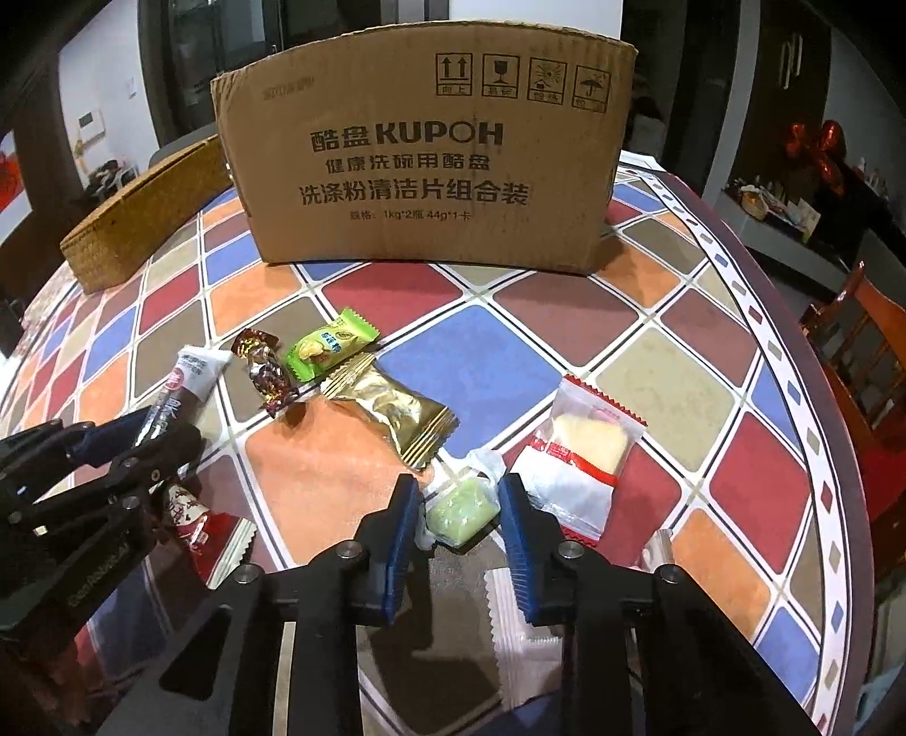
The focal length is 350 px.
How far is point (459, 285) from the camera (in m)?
0.198
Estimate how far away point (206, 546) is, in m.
0.099
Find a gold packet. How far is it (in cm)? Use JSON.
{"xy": [419, 423], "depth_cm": 13.7}
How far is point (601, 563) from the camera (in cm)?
7.1
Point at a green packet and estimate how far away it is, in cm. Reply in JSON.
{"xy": [341, 338], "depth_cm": 15.6}
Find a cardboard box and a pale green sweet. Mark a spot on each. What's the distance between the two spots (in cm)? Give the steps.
Cardboard box: at (432, 141), depth ~ 14.2 cm
Pale green sweet: at (457, 517), depth ~ 11.3 cm
Gap in the image plane ~ 16.7 cm
Depth gap = 14.2 - 11.3 = 2.9 cm
Total distance = sqrt(gap in the image plane**2 + depth gap**2) = sqrt(16.7**2 + 2.9**2) = 16.9 cm
